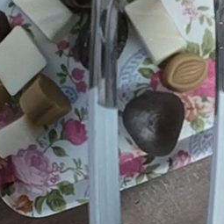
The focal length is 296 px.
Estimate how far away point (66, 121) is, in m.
0.17
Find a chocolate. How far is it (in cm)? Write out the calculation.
Pixel: (154, 120)
Endpoints: (143, 151), (160, 91)
Size in the image = √((160 - 143)² + (151 - 91)²) = 62 px
Actual size ≈ 3.1 cm
Depth = focal length · actual size / size in the image = 296 · 3.1 / 62 = 14.8 cm
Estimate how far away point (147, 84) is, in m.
0.16
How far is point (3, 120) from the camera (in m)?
0.16
